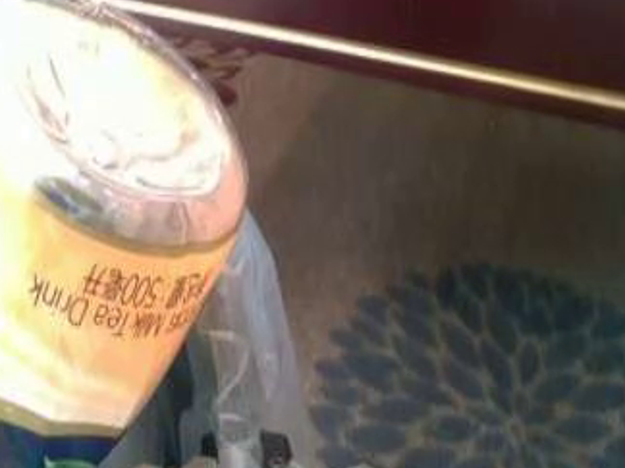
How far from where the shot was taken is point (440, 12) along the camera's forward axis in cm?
36.9

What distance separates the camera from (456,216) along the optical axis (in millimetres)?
800

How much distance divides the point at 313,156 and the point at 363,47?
0.49 m

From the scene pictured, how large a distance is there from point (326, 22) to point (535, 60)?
11.9cm

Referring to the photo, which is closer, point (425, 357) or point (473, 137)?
point (425, 357)

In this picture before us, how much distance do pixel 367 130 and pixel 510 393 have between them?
38.6 centimetres

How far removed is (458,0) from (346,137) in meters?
0.55

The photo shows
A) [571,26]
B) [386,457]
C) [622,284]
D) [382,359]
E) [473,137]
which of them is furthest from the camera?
[473,137]

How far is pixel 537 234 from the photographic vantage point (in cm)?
78.5

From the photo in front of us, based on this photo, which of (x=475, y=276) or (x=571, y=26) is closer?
(x=571, y=26)

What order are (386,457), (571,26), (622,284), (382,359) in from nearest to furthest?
(571,26), (386,457), (382,359), (622,284)

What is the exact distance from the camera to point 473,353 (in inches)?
26.11

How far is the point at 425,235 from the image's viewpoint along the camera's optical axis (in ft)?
2.55

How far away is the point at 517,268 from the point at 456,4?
42.7 centimetres

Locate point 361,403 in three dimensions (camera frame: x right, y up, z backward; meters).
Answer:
(0.045, -0.123, -0.618)

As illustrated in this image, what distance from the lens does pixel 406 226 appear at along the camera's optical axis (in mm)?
788

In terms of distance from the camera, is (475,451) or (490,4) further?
(475,451)

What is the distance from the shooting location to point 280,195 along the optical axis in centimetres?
82.5

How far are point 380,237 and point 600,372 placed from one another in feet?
0.82

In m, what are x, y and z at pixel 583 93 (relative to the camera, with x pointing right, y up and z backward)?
(0.142, 0.056, -0.362)

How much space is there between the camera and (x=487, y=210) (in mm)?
808

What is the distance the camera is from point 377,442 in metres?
0.59

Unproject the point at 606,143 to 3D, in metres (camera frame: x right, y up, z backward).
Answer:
(0.385, 0.090, -0.906)
